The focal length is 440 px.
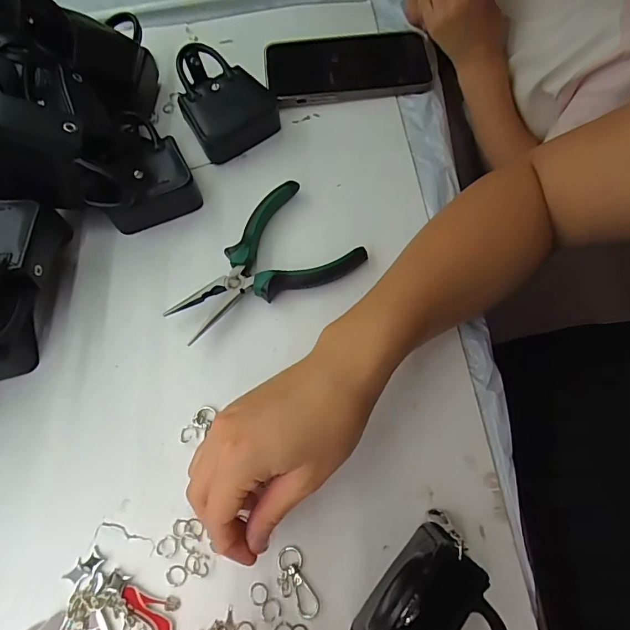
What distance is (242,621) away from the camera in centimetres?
26.6

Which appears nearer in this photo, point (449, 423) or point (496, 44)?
point (449, 423)

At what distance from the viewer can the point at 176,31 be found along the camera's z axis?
0.469m

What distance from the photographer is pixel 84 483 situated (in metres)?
0.304

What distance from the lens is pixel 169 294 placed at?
0.358 m

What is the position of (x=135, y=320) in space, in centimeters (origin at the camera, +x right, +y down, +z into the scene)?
(-14.2, 0.4, 34.9)

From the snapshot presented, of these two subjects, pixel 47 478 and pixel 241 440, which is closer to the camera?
pixel 241 440

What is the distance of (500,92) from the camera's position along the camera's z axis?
41.0 centimetres

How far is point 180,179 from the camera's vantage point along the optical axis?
1.172ft

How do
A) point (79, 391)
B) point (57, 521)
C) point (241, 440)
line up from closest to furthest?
point (241, 440), point (57, 521), point (79, 391)

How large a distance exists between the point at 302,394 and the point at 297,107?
1.003 ft

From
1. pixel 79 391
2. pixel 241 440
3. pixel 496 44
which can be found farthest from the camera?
pixel 496 44

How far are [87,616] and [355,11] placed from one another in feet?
1.919

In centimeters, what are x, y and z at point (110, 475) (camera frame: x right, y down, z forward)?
(-14.2, 11.1, 30.4)

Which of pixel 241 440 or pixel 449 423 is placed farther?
pixel 449 423

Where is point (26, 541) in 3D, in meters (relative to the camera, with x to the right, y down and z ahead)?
(-0.193, 0.151, 0.294)

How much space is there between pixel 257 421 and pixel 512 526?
0.594 feet

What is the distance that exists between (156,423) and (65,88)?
10.38 inches

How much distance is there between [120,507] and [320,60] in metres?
0.438

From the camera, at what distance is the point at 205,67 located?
16.62 inches

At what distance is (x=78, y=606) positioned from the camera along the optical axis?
27.2cm

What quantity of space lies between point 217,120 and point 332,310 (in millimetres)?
200

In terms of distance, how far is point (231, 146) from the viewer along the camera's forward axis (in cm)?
40.0
